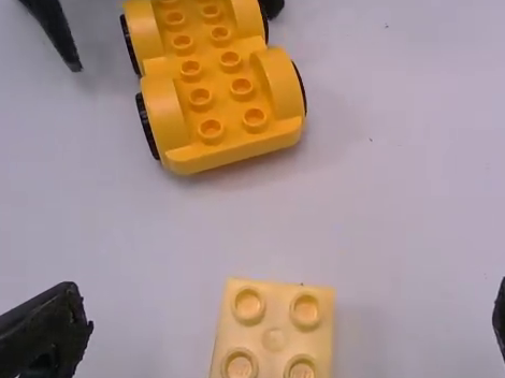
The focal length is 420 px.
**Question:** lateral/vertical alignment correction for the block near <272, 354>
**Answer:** Just 5 mm left and 23 mm down.

